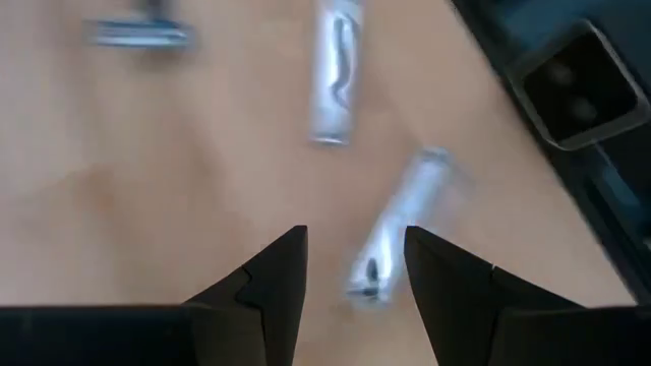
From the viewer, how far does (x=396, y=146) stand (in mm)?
164

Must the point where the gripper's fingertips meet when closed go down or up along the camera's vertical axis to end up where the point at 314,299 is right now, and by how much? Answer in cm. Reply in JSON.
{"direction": "down", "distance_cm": 3.2}

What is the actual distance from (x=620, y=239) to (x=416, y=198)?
0.330ft

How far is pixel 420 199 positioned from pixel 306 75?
0.085 meters

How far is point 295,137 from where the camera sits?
6.37 inches

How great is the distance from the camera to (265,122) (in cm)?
16.3

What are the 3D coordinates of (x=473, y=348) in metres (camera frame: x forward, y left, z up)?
(0.066, -0.029, -0.033)

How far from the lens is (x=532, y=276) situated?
0.507ft

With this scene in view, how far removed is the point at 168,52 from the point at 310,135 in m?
0.086

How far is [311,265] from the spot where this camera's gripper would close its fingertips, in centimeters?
4.7

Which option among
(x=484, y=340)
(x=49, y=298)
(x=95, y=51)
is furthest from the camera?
(x=95, y=51)

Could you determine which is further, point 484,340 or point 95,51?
point 95,51

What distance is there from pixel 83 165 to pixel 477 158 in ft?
0.625

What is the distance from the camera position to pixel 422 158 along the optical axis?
16.3cm

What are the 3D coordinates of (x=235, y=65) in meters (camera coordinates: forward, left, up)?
(0.168, 0.047, 0.062)

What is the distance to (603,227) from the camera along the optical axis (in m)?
0.159

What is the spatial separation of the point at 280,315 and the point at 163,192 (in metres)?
0.108

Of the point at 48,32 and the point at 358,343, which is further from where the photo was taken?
the point at 48,32

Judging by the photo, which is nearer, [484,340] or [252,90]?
[484,340]

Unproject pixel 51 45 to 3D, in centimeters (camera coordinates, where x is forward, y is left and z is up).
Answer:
(16.5, 14.0, 7.1)

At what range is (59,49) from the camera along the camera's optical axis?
165 mm

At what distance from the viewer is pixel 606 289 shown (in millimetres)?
155

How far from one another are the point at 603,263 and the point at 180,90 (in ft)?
0.734

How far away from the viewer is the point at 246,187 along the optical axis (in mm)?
156

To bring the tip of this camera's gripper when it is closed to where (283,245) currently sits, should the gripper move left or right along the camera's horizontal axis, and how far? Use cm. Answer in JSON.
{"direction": "left", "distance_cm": 2.2}

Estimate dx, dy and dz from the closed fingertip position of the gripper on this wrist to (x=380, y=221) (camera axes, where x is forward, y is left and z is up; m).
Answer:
(0.046, -0.015, 0.003)

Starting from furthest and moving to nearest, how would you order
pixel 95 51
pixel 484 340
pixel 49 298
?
pixel 95 51 → pixel 49 298 → pixel 484 340
